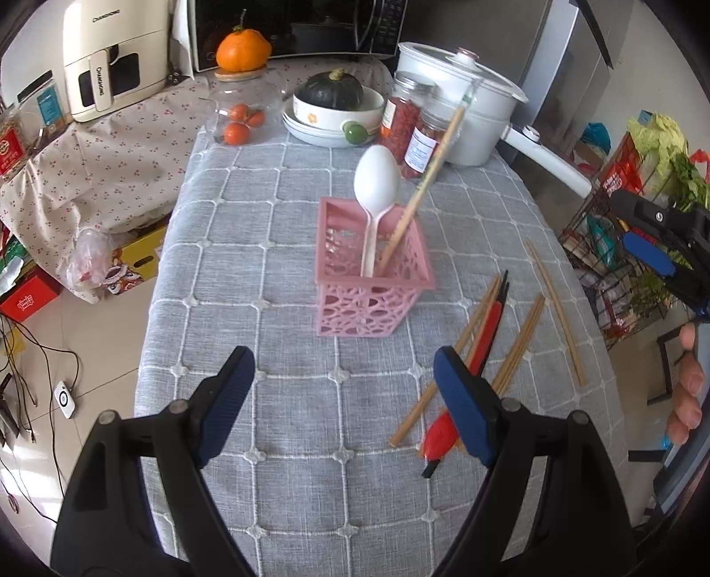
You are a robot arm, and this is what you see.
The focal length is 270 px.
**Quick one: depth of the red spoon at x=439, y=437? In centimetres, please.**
18.9 centimetres

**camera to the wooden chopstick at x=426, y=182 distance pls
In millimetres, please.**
178 millimetres

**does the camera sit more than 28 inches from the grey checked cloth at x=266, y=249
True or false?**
False

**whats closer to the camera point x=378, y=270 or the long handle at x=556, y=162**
Point x=378, y=270

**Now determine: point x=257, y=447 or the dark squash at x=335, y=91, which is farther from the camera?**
The dark squash at x=335, y=91

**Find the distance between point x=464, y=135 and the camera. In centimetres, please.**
35.6 centimetres

